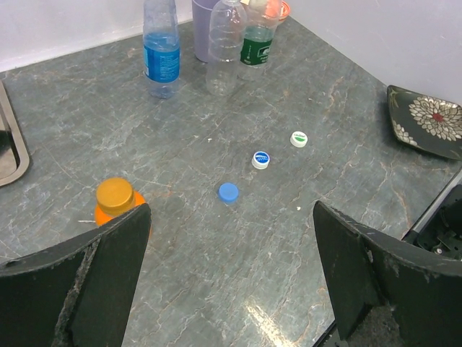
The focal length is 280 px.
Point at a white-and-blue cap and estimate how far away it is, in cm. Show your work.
Pixel: (260, 160)
Edge pixels: (252, 156), (268, 164)
Span in pixels = √((268 - 252)² + (164 - 156)²) = 18 px
True span ≈ 3.1 cm
Depth = focal length × true span / span in pixels = 280 × 3.1 / 18 = 48.2 cm
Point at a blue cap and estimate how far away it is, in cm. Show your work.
Pixel: (228, 191)
Edge pixels: (218, 193), (239, 193)
Span in pixels = 239 - 218 = 21 px
True span ≈ 3.4 cm
Depth = focal length × true span / span in pixels = 280 × 3.4 / 21 = 45.3 cm
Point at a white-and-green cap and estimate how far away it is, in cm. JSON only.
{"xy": [299, 139], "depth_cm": 55.2}
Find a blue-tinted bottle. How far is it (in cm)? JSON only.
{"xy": [162, 58], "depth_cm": 48.4}
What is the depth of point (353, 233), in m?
0.102
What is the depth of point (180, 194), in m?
0.457
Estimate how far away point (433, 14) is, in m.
0.626
